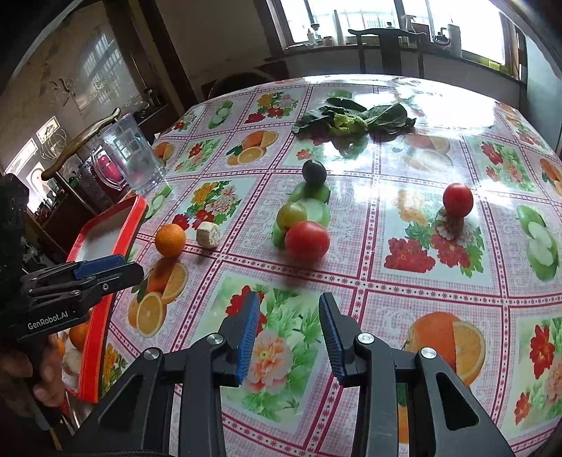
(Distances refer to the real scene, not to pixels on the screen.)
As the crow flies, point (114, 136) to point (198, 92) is 1.680 m.
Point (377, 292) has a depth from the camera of 0.134 m.
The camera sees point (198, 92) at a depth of 1.520 m.
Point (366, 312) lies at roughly 0.127 m from the camera.
